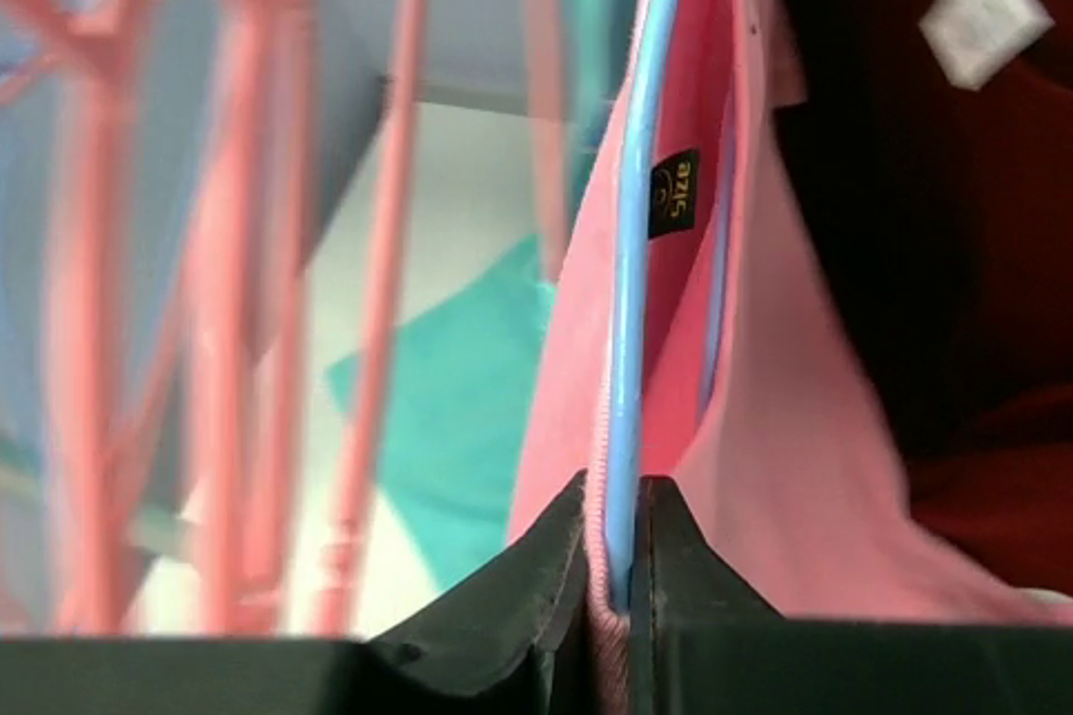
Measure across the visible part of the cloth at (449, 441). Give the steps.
Physical size ≈ 22.1 cm
Edge pixels: (425, 565), (483, 272)
Size in pixels = sqrt((483 - 425)^2 + (565 - 272)^2) = 299 px
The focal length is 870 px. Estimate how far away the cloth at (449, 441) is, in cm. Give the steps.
Distance = focal length * physical size / size in pixels = 870 * 22.1 / 299 = 64.3 cm
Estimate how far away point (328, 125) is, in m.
0.722
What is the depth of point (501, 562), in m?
0.100
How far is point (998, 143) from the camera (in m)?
0.308
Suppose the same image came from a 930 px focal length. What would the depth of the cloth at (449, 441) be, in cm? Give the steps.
Distance = focal length * physical size / size in pixels = 930 * 22.1 / 299 = 68.7 cm
